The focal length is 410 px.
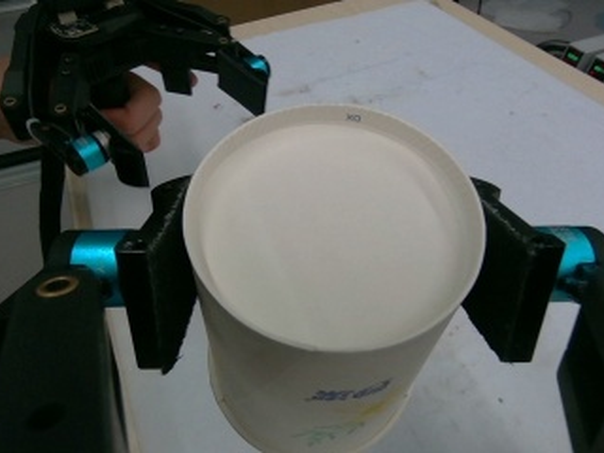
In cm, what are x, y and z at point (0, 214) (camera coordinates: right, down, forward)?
(-88.6, -3.6, 116.9)

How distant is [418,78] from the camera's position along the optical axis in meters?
0.470

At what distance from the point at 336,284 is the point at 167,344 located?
1.49 inches

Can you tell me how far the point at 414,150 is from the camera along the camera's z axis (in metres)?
0.098

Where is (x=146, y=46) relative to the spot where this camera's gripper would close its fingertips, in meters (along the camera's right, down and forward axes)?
(-0.093, -0.108, 0.114)

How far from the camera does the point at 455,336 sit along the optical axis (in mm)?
268

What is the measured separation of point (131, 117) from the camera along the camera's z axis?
0.841 ft

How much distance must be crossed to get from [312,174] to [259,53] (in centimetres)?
46.5

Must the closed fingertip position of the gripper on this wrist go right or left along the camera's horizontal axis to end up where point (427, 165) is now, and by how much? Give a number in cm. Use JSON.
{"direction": "right", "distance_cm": 2.4}

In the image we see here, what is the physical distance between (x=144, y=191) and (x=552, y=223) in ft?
1.108

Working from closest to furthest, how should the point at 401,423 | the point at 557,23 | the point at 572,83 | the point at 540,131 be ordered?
1. the point at 401,423
2. the point at 540,131
3. the point at 572,83
4. the point at 557,23

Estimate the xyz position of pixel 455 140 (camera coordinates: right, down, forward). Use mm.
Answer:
(147, -82, 397)

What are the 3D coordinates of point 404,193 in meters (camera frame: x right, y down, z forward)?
(0.022, -0.007, 0.091)

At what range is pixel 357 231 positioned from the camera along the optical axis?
0.278 ft

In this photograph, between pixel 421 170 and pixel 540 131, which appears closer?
pixel 421 170

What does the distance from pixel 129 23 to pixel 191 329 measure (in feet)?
0.613

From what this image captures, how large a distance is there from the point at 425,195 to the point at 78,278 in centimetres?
7.1

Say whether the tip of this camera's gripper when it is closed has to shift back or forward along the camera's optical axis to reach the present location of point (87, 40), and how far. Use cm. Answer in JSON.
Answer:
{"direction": "forward", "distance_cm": 9.4}

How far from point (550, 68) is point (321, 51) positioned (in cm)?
27.0

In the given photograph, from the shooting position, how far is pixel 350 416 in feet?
0.299

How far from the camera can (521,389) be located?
24.7 centimetres

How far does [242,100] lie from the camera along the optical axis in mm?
227

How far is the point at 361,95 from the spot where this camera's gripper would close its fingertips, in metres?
0.369

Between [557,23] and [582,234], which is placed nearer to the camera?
[582,234]

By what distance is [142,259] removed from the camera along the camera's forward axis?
7.3cm

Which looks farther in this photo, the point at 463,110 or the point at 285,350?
the point at 463,110

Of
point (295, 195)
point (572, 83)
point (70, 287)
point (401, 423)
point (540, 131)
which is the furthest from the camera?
point (572, 83)
